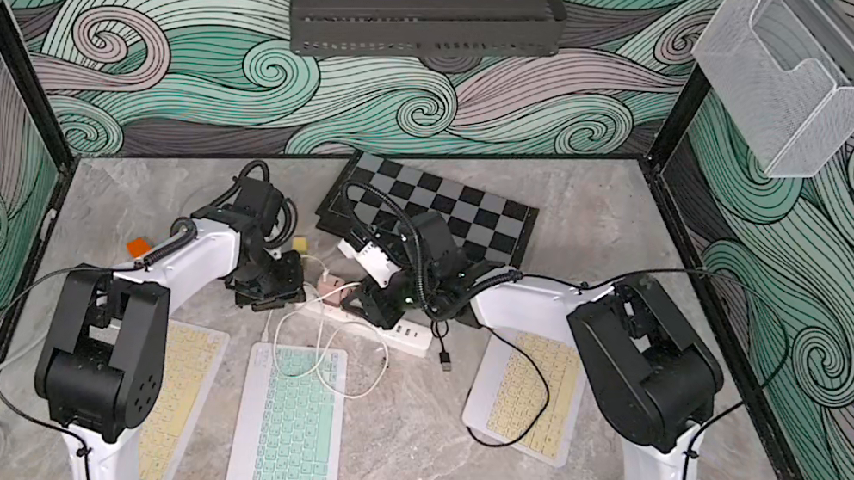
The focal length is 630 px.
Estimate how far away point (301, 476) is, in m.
0.848
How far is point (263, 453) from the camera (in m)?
0.866
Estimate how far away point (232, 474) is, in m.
0.852
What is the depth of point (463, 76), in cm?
115.5
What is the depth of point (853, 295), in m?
0.822
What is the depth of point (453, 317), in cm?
75.1
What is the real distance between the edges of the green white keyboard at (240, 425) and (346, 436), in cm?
15.1
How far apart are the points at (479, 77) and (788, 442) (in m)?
0.748
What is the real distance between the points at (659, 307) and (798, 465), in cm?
59.1
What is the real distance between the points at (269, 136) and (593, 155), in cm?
66.1
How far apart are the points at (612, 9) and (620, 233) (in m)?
0.388
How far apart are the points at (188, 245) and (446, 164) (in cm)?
71.2
